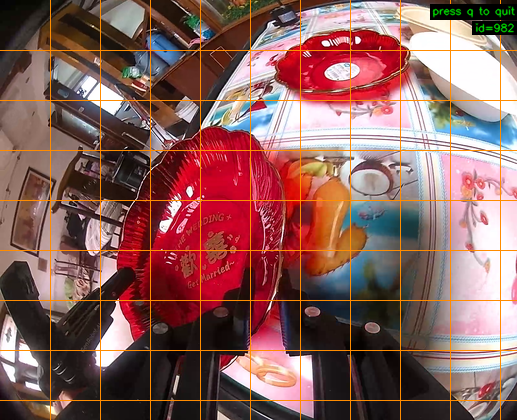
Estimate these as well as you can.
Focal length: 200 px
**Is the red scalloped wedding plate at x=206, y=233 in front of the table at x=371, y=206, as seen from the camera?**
no

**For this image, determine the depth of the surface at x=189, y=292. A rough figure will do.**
approximately 17 centimetres

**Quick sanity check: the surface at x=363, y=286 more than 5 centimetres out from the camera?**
yes

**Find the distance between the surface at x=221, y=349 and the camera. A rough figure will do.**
approximately 7 centimetres

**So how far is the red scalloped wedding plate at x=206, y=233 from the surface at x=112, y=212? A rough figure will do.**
approximately 142 centimetres

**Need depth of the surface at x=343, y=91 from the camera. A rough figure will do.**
approximately 14 centimetres

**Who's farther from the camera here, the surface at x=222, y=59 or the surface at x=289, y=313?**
the surface at x=222, y=59

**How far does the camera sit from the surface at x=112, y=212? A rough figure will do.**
approximately 114 centimetres

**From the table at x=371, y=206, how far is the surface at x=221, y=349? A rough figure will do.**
approximately 12 centimetres

